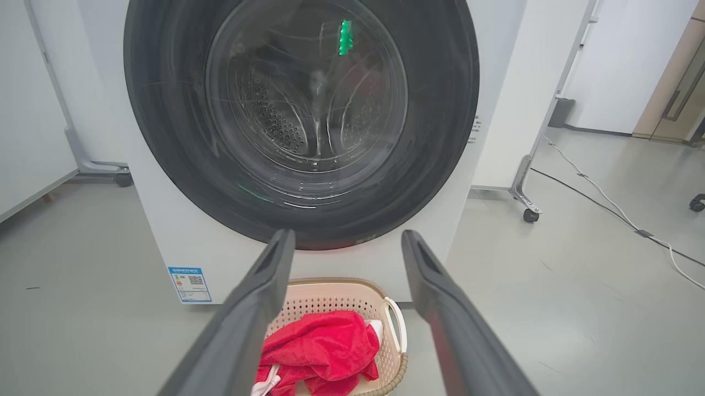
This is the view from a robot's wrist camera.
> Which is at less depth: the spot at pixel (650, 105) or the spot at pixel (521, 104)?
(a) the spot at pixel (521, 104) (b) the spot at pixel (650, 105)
(a)
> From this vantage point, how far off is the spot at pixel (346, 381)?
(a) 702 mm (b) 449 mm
(b)
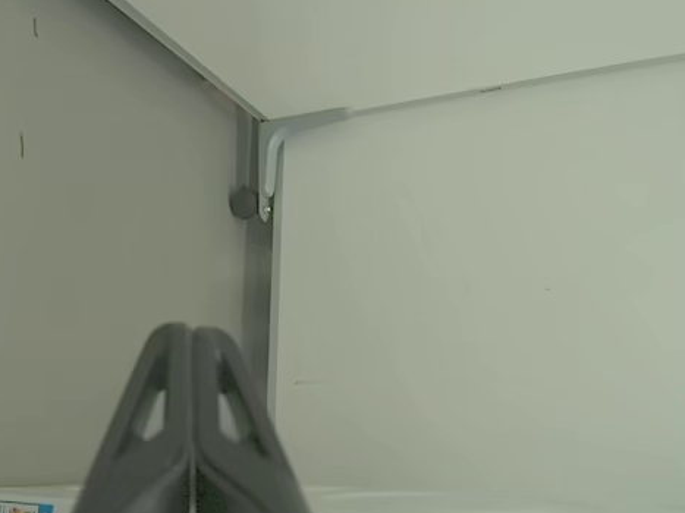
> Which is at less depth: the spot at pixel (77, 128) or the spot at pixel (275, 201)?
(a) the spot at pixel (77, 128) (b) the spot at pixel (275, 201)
(a)
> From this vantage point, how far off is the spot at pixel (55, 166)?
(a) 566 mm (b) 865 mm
(b)
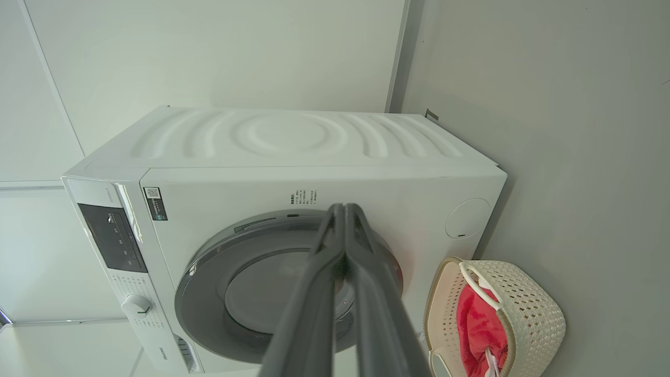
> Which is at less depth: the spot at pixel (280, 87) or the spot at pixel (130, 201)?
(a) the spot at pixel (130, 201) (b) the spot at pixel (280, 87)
(a)
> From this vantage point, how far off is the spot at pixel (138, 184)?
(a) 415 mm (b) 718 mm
(a)
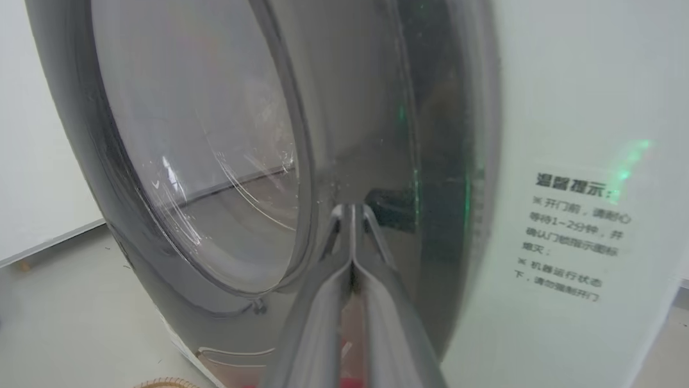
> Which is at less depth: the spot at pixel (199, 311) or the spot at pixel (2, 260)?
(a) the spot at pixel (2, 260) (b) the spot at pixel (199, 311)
(b)
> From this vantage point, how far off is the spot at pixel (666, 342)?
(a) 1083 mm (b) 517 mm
(b)
